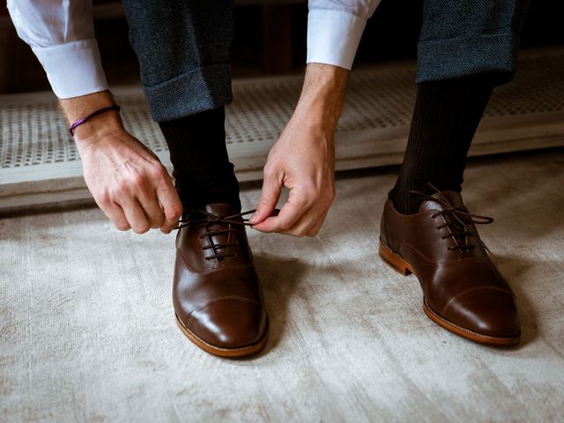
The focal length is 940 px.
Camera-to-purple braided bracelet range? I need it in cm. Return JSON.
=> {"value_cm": 111.8}
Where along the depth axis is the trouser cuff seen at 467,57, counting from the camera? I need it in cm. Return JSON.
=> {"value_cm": 112.9}
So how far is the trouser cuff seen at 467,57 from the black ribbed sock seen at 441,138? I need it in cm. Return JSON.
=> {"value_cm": 10.9}
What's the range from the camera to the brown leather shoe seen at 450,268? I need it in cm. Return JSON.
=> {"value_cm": 115.6}
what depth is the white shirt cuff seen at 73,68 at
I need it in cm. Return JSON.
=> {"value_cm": 111.2}
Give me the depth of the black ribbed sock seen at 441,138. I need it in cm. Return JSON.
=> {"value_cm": 118.1}
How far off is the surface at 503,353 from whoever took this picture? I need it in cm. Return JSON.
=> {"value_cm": 109.6}
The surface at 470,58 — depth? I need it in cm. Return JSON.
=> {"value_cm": 112.9}
